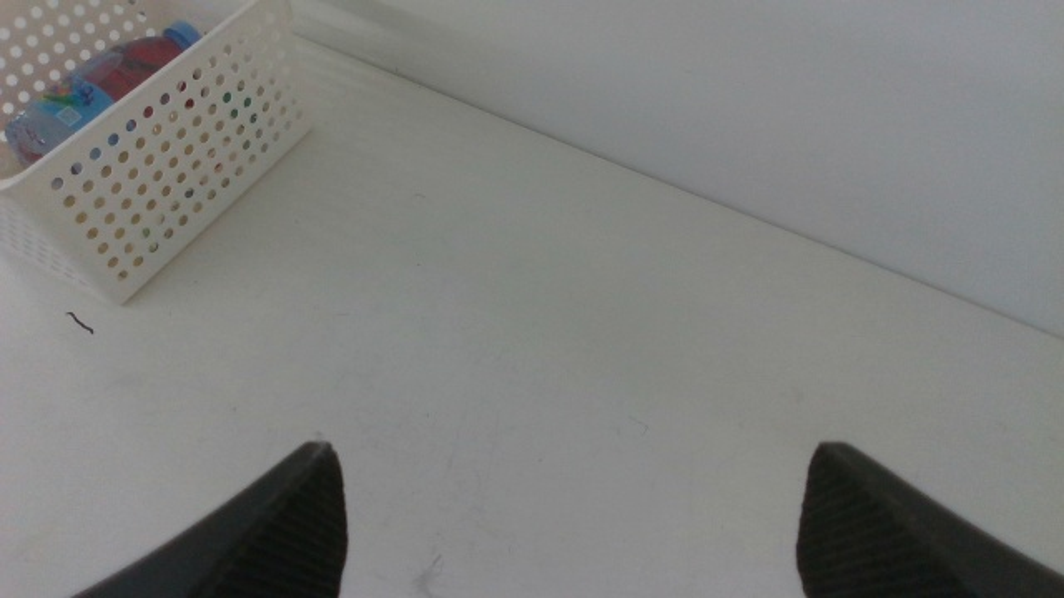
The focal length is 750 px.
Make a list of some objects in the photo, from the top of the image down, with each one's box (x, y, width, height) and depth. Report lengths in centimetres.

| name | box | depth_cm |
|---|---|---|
| white plastic basket | [0, 0, 309, 302] | 51.3 |
| plastic bottle | [5, 22, 195, 144] | 57.9 |

